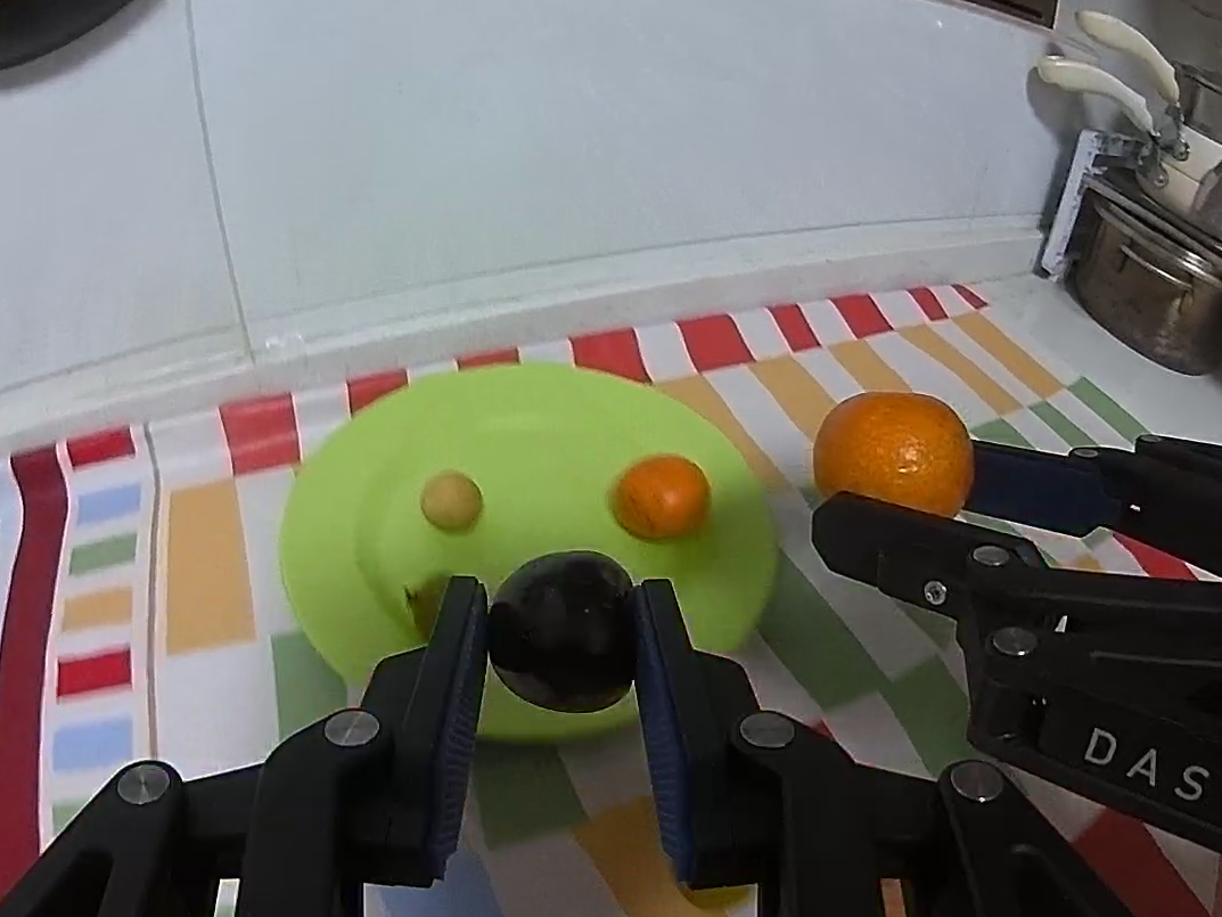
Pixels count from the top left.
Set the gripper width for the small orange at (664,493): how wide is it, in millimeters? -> 44 millimeters.
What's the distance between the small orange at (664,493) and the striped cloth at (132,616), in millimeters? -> 249 millimeters.
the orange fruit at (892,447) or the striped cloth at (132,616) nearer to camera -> The orange fruit.
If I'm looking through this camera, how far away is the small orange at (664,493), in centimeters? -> 29.5 centimeters.
